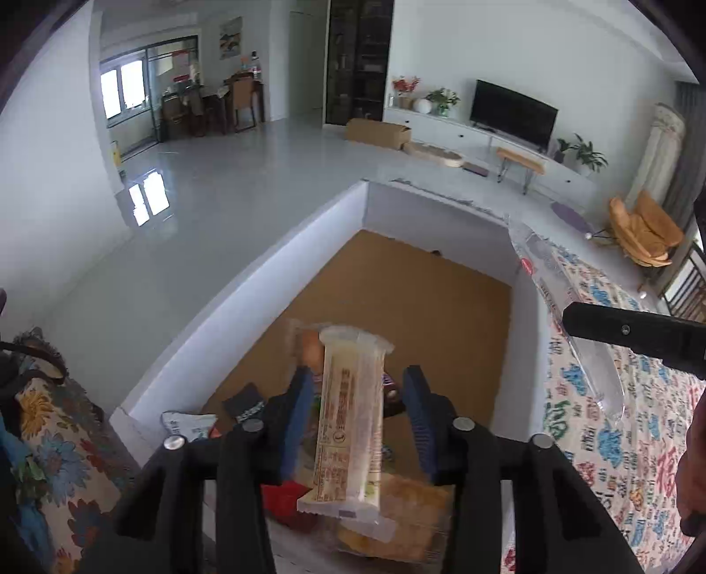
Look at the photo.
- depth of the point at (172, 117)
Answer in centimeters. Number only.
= 273.4
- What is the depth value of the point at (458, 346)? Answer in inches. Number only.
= 12.8
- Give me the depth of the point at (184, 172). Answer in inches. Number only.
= 81.2
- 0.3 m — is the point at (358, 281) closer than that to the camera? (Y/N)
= N
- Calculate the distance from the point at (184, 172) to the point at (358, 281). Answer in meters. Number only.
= 2.710
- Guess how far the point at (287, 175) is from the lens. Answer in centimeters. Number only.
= 192.4
